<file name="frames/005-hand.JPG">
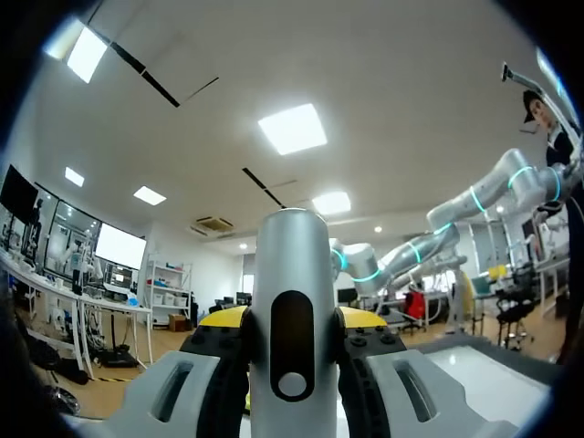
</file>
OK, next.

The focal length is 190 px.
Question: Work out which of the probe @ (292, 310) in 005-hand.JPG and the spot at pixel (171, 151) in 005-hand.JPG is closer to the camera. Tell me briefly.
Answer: Pretty sure it's the probe @ (292, 310) in 005-hand.JPG.

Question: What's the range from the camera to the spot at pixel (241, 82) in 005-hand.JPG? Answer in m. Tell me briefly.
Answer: Close to 1.3 m.

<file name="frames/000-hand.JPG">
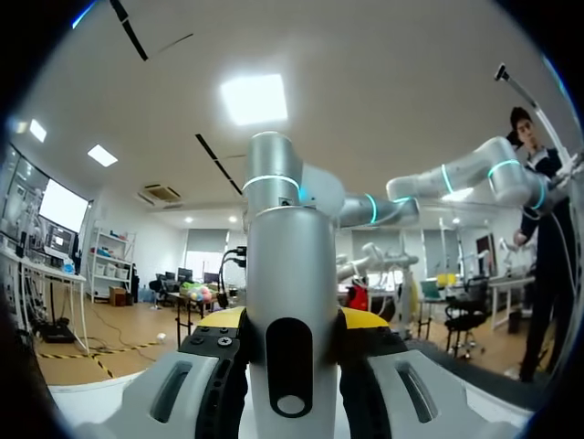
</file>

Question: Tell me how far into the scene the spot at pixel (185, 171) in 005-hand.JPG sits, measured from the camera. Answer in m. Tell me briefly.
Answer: Estimated at 2.5 m.

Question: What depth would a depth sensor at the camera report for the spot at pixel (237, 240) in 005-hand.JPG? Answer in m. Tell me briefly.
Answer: The spot at pixel (237, 240) in 005-hand.JPG sits about 4.9 m away.

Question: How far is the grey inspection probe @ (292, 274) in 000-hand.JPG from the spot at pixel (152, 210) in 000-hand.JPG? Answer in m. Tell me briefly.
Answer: Best guess: 5.5 m.

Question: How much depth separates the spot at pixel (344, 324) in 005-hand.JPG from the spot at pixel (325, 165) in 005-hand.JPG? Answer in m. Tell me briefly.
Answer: Something like 2.4 m.

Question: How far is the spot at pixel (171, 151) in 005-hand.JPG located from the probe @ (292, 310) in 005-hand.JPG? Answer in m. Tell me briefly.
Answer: About 2.7 m.

